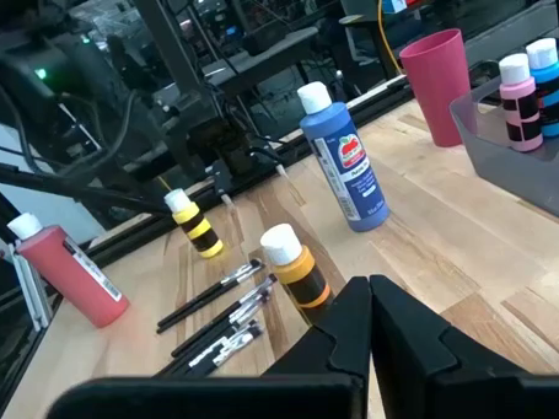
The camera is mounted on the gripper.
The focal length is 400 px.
> If the picture were gradually cropped from its right side, which of the blue bottle at column 326, row 123 or the red cup would survive longer? Return JSON.
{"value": "the blue bottle"}
> To bring the red cup to the middle of the view, should the viewport pan left or right? Return JSON.
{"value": "right"}
